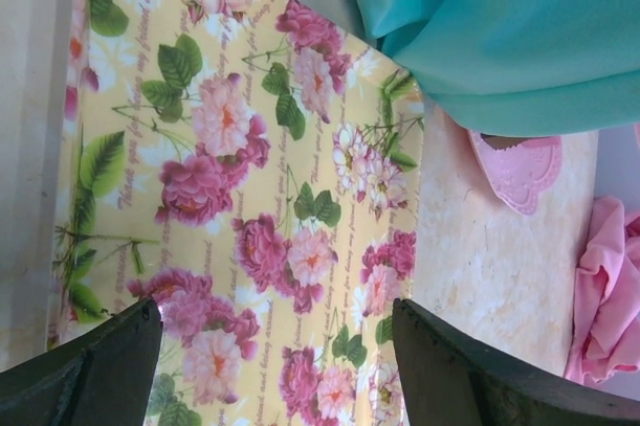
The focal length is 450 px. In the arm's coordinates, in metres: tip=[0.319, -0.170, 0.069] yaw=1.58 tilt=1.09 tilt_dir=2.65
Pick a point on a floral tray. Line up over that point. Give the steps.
Floral tray: at (241, 141)
Going straight down, the gripper lands at: (191, 299)
Error right in the picture ≈ 0.023 m
Error up in the picture ≈ 0.069 m
Picture right, in the arm's axes = (cos(yaw), sin(yaw)) = (cos(1.58), sin(1.58)) = (-0.009, 1.000)
Picture up, in the arm's axes = (-sin(yaw), cos(yaw)) = (-1.000, -0.009)
Move = error right × picture right + error up × picture up = 0.023 × (-0.009, 1.000) + 0.069 × (-1.000, -0.009) = (-0.069, 0.022) m
Target = tip + move = (0.319, -0.170) + (-0.069, 0.022) = (0.250, -0.148) m
Distance to move = √((-0.069)² + 0.022²) = 0.072 m
Already lined up (within 0.02 m)? 0.072 ≥ 0.02, so no
